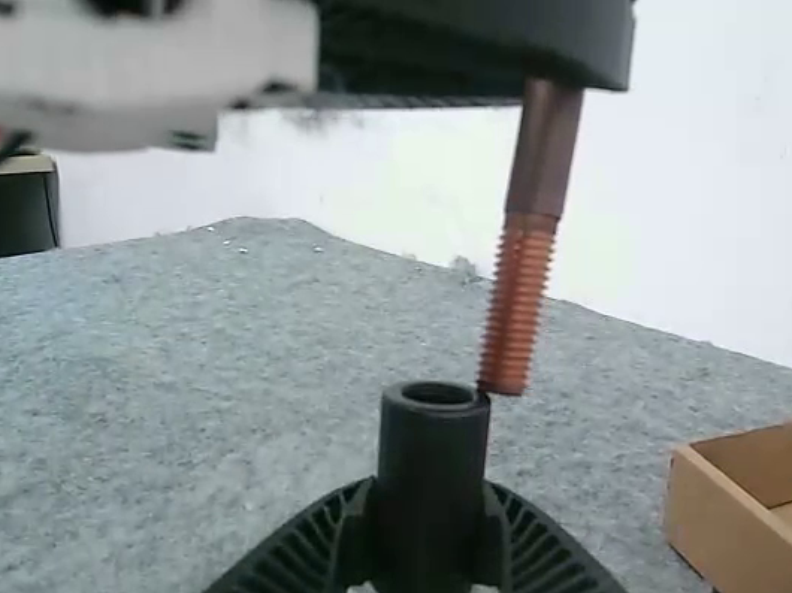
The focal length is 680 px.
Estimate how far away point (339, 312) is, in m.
0.441
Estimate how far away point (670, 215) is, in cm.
42.5
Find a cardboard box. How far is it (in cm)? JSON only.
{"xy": [762, 516], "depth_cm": 19.4}
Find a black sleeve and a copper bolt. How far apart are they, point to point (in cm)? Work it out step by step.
Black sleeve: at (428, 477), depth ≈ 11.1 cm
Copper bolt: at (520, 297), depth ≈ 11.1 cm
Gap in the image plane ≈ 3.3 cm
Depth gap = 11.1 - 11.1 = 0.0 cm
Distance = √(gap in the image plane² + depth gap²) = √(3.3² + 0.0²) = 3.3 cm
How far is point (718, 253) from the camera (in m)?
0.412
